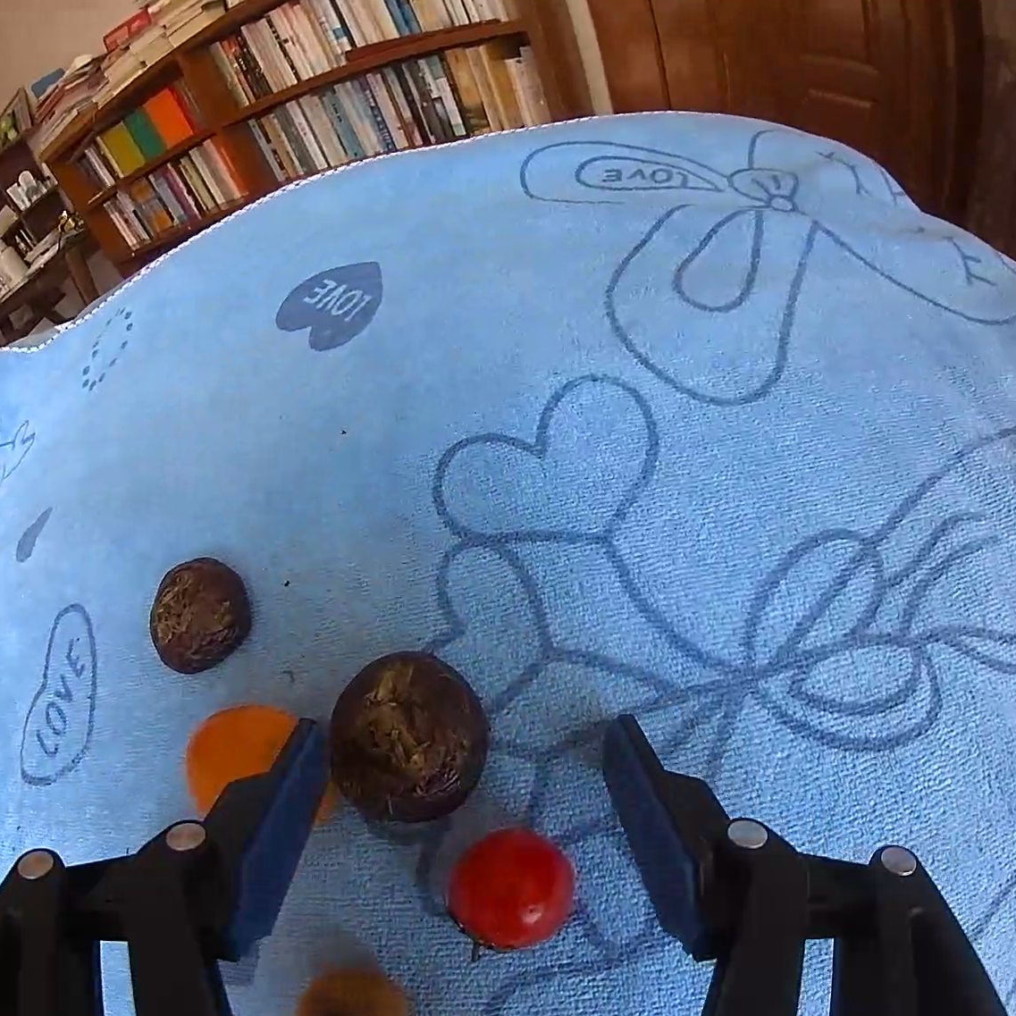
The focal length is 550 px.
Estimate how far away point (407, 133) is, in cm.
91.8
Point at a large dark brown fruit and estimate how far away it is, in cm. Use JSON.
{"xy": [408, 735], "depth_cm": 12.1}
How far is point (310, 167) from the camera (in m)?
1.05
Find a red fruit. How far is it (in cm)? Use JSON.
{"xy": [511, 888], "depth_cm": 10.1}
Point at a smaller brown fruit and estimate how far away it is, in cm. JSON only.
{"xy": [198, 613], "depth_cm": 16.2}
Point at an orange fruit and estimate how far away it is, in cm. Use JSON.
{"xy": [232, 750], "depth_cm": 12.4}
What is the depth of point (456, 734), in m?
0.12
